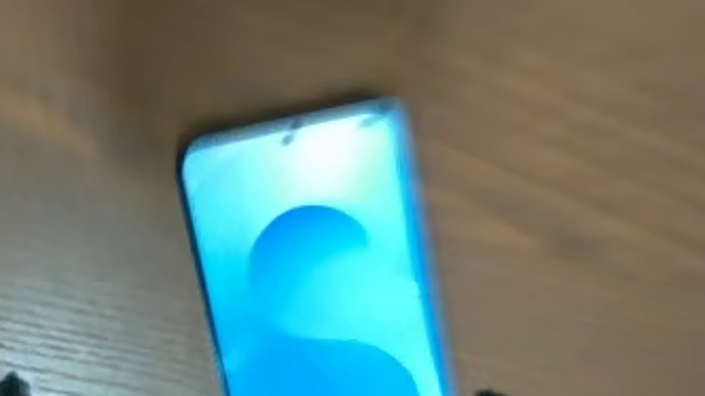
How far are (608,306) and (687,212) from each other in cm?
4.7

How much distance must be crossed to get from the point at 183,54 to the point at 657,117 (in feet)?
0.585

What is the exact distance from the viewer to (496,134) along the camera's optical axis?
0.845 feet

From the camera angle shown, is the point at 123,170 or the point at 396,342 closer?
the point at 123,170

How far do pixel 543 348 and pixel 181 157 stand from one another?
151 mm

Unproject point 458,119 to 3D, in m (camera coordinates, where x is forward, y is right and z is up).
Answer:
(0.253, 0.036, 0.028)

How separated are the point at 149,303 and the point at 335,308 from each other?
6.3cm

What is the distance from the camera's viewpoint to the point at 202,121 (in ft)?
0.741

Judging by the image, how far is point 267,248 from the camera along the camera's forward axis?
0.742 feet

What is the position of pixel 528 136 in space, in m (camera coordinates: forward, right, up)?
(0.261, 0.062, 0.022)

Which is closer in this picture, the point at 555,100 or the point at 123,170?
the point at 123,170

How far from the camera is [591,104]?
26.8cm

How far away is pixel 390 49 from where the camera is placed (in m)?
0.244

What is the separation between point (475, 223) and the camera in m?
0.257

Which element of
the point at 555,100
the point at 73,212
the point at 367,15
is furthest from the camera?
the point at 555,100

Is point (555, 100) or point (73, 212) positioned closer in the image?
point (73, 212)

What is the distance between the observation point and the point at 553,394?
0.271m

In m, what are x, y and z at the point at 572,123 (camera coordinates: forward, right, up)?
(0.266, 0.079, 0.027)

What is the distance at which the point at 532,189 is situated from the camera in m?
0.263

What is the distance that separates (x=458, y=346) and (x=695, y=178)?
0.113 m

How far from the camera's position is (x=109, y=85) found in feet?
0.709

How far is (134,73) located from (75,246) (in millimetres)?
60

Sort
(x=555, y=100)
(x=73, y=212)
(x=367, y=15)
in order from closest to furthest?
(x=73, y=212) → (x=367, y=15) → (x=555, y=100)
